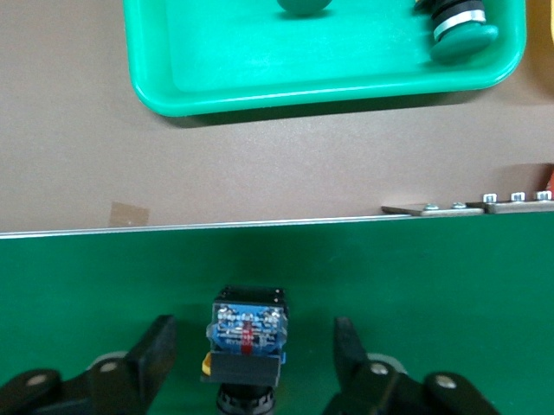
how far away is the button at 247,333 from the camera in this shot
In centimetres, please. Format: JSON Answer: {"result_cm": 14.1}
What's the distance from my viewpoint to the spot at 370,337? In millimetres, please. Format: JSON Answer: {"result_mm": 177}
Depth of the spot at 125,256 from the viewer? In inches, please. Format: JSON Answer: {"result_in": 7.1}
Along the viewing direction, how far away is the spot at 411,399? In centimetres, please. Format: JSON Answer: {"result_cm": 10.1}
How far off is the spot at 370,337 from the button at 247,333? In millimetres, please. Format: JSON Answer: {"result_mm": 74}
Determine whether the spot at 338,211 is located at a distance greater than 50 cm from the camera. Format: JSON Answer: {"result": false}
